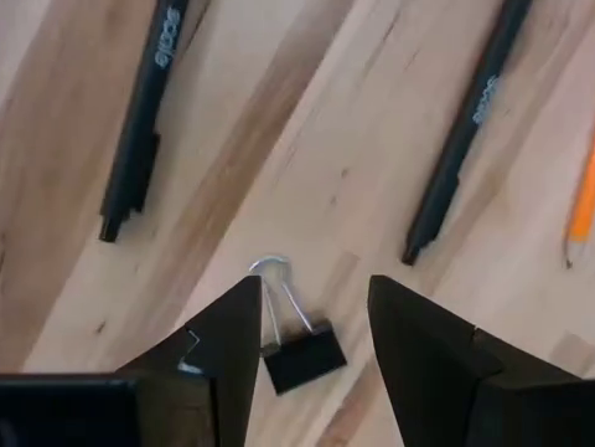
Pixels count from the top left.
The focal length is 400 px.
- The point at (120, 283) and the point at (480, 318): which one is nearer to the camera?
= point at (120, 283)
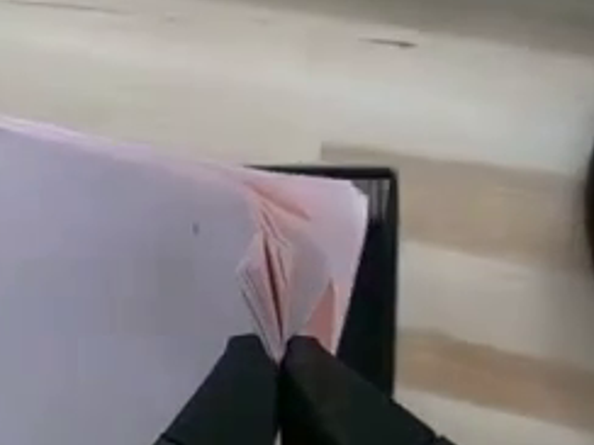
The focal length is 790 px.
- The point at (232, 37) and the point at (210, 203): which one is nearer to the camera?
= point at (210, 203)
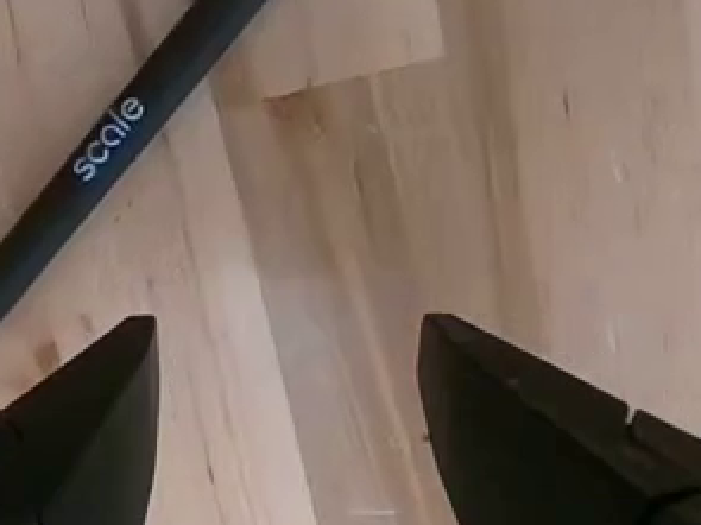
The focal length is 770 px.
- The point at (590, 381) and the point at (438, 445): which one is nearer to the camera?
= point at (438, 445)
